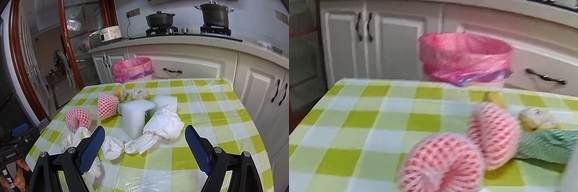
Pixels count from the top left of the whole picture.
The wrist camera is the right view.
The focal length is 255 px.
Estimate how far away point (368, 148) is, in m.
0.365
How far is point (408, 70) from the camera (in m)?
0.988
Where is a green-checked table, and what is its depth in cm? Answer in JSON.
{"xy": [346, 147], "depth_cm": 36.4}
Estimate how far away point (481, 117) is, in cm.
33.5
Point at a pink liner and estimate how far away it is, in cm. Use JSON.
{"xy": [466, 59], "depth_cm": 55.5}
